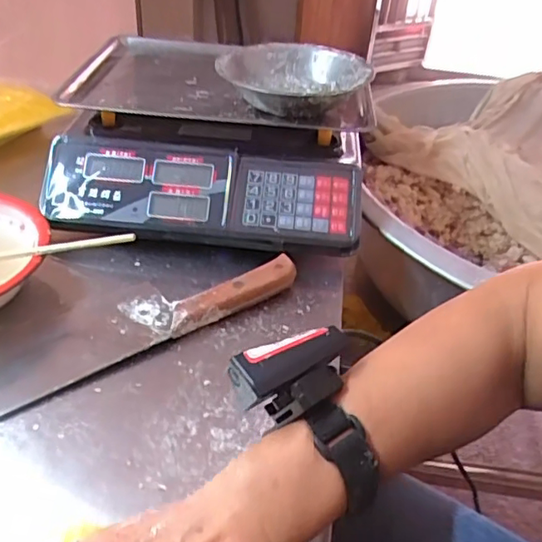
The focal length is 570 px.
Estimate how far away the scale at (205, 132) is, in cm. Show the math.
Edges: (49, 145), (361, 184)
Real size: about 36.8 cm
Apparent size = sqrt((361 - 49)^2 + (184 - 145)^2) = 314 px
Distance from the camera = focal length * real size / apparent size = 570 * 36.8 / 314 = 66.8 cm
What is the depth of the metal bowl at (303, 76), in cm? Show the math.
Edges: (215, 70), (373, 70)
Real size: about 17.3 cm
Apparent size = 373 - 215 = 158 px
Distance from the camera = focal length * real size / apparent size = 570 * 17.3 / 158 = 62.4 cm
